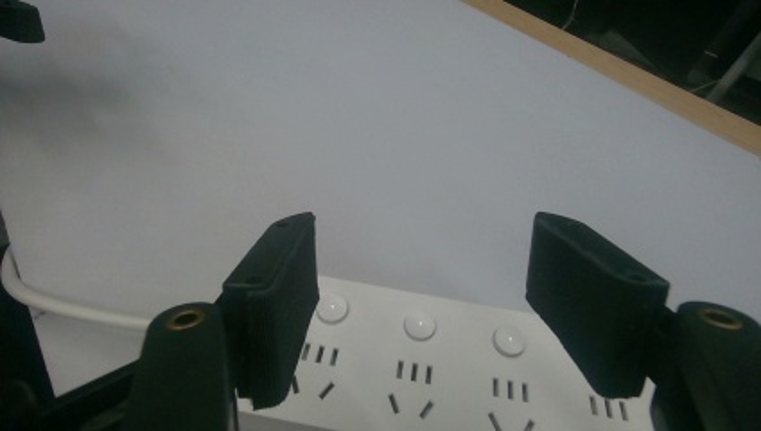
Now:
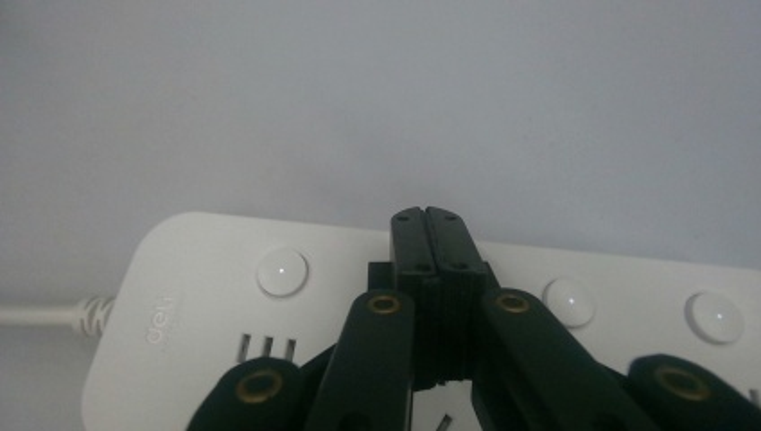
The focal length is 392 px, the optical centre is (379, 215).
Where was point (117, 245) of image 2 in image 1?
[209, 290]
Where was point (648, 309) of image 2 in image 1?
[556, 347]
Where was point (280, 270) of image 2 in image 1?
[332, 306]
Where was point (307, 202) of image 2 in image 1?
[340, 273]
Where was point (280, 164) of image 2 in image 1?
[323, 246]
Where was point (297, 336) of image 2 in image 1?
[339, 345]
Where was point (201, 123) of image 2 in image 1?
[271, 215]
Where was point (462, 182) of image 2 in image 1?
[445, 268]
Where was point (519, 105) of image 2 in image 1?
[486, 221]
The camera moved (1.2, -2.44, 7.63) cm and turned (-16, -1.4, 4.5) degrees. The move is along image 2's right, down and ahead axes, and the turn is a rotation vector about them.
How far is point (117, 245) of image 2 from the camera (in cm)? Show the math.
Match in image 1: (209, 290)
Lens distortion: small
With the camera's turn undone = (209, 290) rotated by (16, 1.4, -4.5) degrees = (225, 192)
Parallax in x = 225 - 117 = 108 px
Pixels from centre = 225 - 379 = -154 px
Depth = (focal length × move right - pixels from centre × move ahead) / parallax = (392 × 1.2 - (-154) × 7.63) / 108 = (470.4 - (-1175.02)) / 108 = 1645.42 / 108 = 15.2 cm
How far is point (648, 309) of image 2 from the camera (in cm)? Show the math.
Match in image 1: (556, 347)
Lens distortion: small
With the camera's turn undone = (556, 347) rotated by (16, 1.4, -4.5) degrees = (564, 220)
Parallax in y = 220 - 309 = -89 px
Pixels from centre = 220 - 215 = 5 px
Depth = (focal length × move down - pixels from centre × move ahead) / parallax = (392 × (-2.44) - 5 × 7.63) / (-89) = (-956.48 - 38.15) / (-89) = -994.63 / (-89) = 11.2 cm
